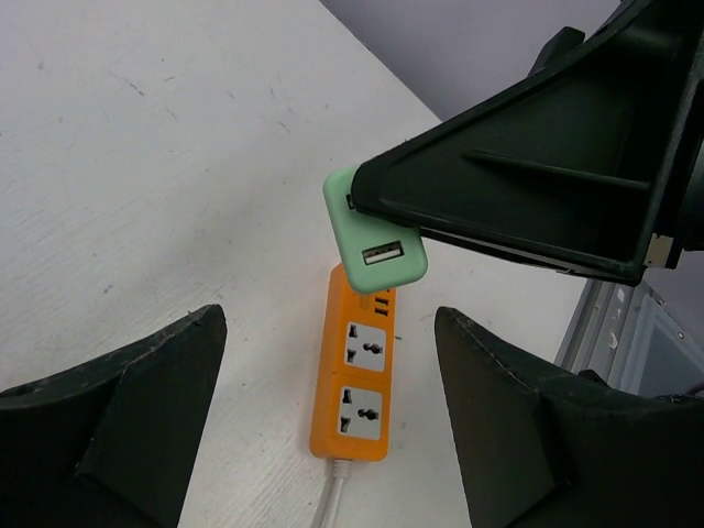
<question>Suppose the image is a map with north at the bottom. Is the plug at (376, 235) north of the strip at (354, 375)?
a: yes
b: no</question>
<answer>b: no</answer>
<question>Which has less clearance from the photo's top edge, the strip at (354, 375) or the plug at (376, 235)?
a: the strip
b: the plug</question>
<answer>b: the plug</answer>
